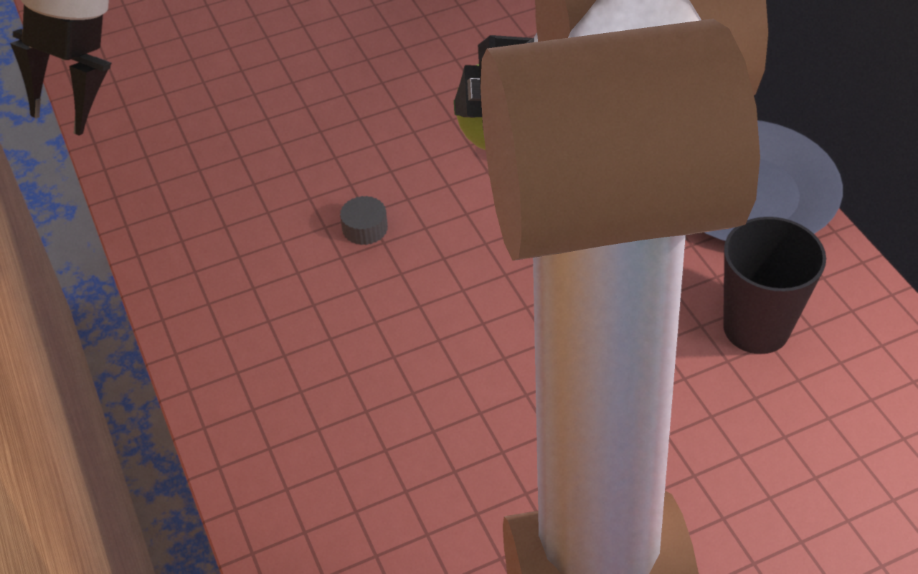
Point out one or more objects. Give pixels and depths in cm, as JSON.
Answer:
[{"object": "cup", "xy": [771, 265], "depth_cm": 111.8}]

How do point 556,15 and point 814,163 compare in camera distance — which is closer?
point 556,15

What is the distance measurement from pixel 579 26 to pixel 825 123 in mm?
1107

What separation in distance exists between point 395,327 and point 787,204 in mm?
413

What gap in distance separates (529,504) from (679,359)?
0.670 feet

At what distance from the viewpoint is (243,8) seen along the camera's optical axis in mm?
1471

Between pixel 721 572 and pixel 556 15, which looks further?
pixel 721 572

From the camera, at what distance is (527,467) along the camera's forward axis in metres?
1.046

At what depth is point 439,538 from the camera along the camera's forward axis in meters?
1.004

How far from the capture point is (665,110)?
53.3 centimetres

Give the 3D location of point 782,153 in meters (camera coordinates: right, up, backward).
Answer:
(0.332, 0.137, -1.270)

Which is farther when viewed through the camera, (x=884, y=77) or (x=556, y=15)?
(x=884, y=77)

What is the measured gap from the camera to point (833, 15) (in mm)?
1560

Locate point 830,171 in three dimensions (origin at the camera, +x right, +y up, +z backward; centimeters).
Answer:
(37.3, 11.6, -123.9)

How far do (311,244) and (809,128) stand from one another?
0.806m

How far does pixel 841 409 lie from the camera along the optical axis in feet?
3.528

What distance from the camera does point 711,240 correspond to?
1.209 meters

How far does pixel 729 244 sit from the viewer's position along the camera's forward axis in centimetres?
107.3
